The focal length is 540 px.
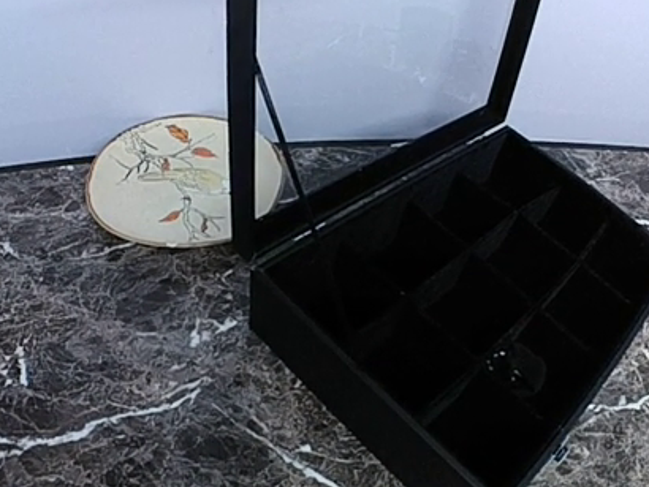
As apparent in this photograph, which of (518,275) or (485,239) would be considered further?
(518,275)

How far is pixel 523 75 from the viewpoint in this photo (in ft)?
2.10

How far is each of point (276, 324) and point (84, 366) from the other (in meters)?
0.16

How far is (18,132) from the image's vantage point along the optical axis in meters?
0.53

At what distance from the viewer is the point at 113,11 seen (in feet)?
1.54

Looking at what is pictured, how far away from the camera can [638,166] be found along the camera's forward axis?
721 mm

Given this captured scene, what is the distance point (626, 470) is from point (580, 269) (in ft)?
0.62

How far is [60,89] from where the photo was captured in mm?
514

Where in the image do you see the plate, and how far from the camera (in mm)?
[174, 182], 534 mm

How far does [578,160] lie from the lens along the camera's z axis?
0.69 m

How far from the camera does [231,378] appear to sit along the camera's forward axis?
41.2 cm

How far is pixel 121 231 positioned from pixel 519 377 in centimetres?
36.3

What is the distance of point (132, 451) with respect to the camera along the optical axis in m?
0.36

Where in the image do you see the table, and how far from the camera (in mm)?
(40, 373), 386 mm

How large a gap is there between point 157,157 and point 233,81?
28.4 cm

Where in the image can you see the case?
(467, 326)

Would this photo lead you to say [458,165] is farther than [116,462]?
Yes

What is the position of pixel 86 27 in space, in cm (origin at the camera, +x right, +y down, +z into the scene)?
(-23.3, -21.5, 47.2)

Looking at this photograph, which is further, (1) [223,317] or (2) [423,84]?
(2) [423,84]

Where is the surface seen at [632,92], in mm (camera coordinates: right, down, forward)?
(454, -231, 698)
